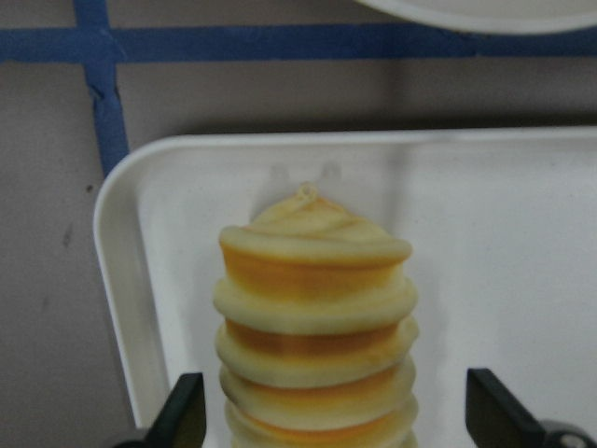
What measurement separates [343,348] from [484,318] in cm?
7.1

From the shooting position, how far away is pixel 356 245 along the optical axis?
11.8 cm

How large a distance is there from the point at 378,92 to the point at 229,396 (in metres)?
0.105

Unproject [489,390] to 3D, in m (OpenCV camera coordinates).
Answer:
(0.056, 0.049, 0.128)

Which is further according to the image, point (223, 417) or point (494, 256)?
point (223, 417)

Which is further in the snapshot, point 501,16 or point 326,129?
point 326,129

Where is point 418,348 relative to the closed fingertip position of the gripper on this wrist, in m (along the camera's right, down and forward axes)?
(0.034, -0.009, 0.008)

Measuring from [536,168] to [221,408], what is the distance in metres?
0.151

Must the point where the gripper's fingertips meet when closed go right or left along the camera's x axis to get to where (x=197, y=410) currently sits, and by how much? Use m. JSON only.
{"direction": "left", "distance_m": 0.044}

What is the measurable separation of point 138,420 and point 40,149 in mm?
108

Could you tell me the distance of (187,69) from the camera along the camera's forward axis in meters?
0.134

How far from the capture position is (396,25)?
0.128 meters

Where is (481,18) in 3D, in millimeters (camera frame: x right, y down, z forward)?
(42, -48, 101)

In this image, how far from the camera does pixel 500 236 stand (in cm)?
15.0

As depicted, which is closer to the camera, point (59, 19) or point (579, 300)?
point (59, 19)

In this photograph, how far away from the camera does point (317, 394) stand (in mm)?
124

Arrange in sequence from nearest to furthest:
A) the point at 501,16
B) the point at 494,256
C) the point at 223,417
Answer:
the point at 501,16 < the point at 494,256 < the point at 223,417

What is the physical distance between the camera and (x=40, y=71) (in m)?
0.136

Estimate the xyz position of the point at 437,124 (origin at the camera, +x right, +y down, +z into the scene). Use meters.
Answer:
(0.044, -0.032, 0.138)

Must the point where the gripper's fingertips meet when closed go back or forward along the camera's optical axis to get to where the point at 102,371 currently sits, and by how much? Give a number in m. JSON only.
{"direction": "forward", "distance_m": 0.019}

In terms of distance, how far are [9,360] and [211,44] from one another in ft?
0.501

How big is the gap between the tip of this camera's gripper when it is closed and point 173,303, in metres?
0.066

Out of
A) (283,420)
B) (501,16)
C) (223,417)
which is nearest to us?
(501,16)

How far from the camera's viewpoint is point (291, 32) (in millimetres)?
130

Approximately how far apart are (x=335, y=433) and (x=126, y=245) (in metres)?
0.092

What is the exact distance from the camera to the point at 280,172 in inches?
5.66

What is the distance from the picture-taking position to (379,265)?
119 millimetres
